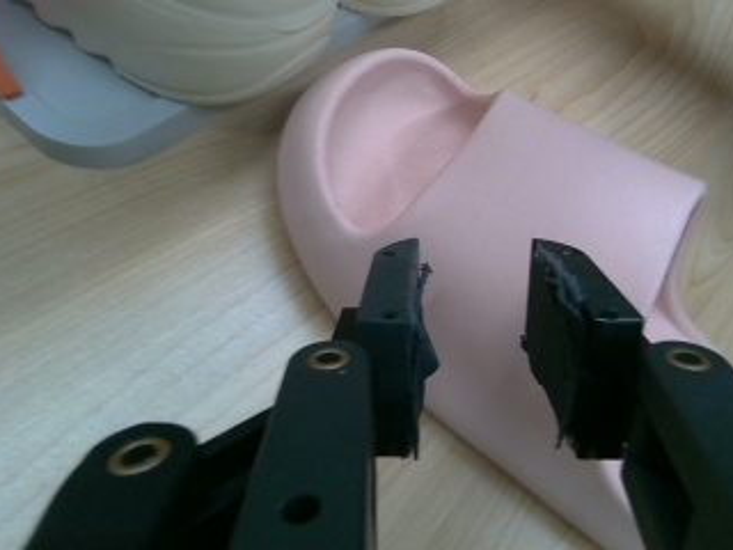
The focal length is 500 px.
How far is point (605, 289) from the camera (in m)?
0.084
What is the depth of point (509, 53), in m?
0.277
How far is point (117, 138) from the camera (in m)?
0.165
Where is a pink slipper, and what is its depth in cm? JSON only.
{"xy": [395, 108], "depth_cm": 19.4}
